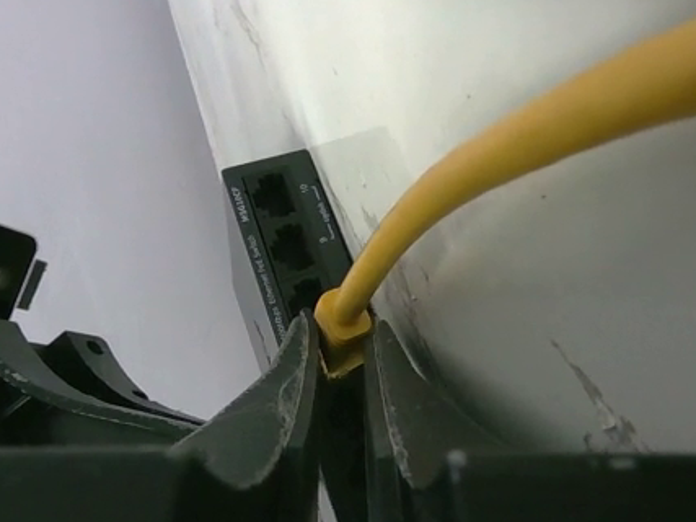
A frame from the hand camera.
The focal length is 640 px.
From this vantage point, how far off is the yellow plug at (344,320) in millimetres? Say it as you would aloud.
Answer: one hundred thirty millimetres
How far does point (162,431) lie from the point of view of this shot in millimetres? Say it as you would aloud.
Answer: one hundred ninety-four millimetres
Is point (8,248) or is point (54,62) the farther one from the camera?
Answer: point (54,62)
